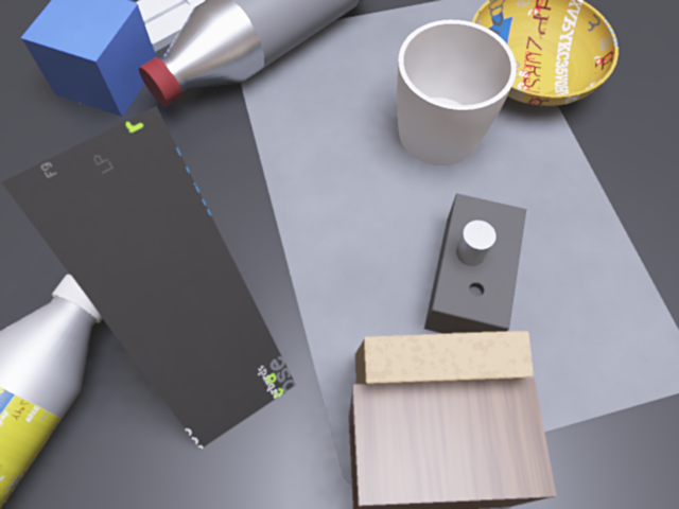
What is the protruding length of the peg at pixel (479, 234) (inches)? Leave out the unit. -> 0.9
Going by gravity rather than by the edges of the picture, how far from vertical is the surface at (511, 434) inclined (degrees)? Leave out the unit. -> 90
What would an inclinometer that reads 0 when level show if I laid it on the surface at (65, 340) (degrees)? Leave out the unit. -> 50
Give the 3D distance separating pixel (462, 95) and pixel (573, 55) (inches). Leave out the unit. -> 3.9
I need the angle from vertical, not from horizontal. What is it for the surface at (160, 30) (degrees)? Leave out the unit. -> 89
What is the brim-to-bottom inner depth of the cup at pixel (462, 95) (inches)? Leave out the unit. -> 2.5
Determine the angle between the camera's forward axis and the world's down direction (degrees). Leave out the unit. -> 26
